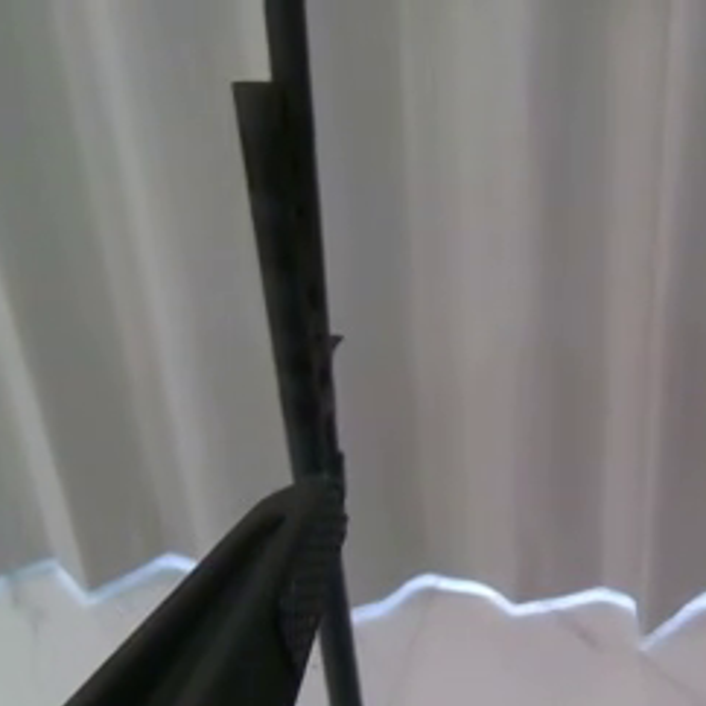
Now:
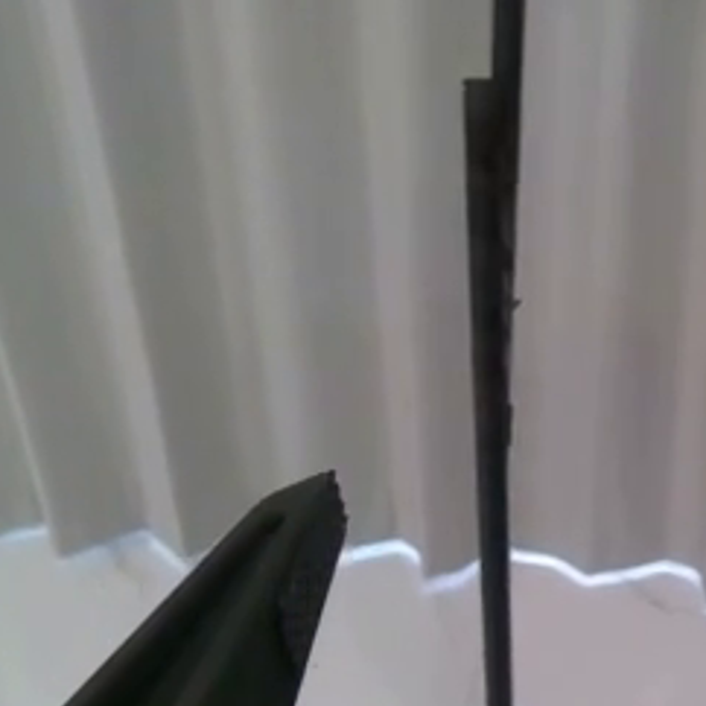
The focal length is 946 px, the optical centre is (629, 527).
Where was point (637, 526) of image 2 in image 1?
[566, 551]
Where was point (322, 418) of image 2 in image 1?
[225, 438]
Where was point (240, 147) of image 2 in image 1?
[115, 154]
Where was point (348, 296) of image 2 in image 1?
[244, 313]
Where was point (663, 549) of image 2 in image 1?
[598, 576]
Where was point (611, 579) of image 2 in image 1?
[539, 609]
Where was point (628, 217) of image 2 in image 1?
[538, 225]
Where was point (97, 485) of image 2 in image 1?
out of view
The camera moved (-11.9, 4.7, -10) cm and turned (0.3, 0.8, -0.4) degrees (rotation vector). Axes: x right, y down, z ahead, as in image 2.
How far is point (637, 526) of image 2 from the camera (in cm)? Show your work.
Match in image 1: (566, 551)
Lens distortion: small
With the camera's turn undone = (566, 551) rotated by (-0.3, -0.8, 0.4) degrees = (553, 555)
Parallax in x = 553 - 637 = -84 px
Pixels from centre = 553 - 629 = -76 px
Depth = (focal length · move right - pixels from centre · move ahead) / parallax = (946 · (-11.9) - (-76) · (-10)) / (-84) = (-11257.4 - 760) / (-84) = -12017.4 / (-84) = 143.1 cm
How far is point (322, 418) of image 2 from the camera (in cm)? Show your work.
Match in image 1: (225, 438)
Lens distortion: small
With the camera's turn undone = (225, 438) rotated by (-0.3, -0.8, 0.4) degrees = (210, 440)
Parallax in x = 210 - 322 = -112 px
Pixels from centre = 210 - 629 = -419 px
Depth = (focal length · move right - pixels from centre · move ahead) / parallax = (946 · (-11.9) - (-419) · (-10)) / (-112) = (-11257.4 - 4190) / (-112) = -15447.4 / (-112) = 137.9 cm
